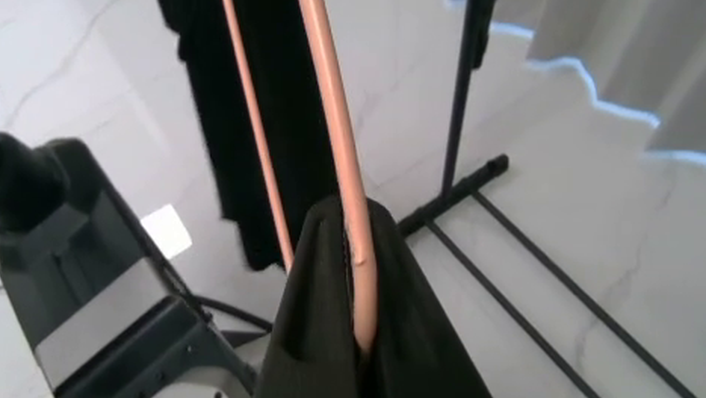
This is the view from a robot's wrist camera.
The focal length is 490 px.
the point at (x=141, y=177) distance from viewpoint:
1.30m
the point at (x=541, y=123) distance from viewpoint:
1.34m
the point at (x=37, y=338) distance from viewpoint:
0.43m
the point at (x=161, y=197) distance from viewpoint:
1.27m
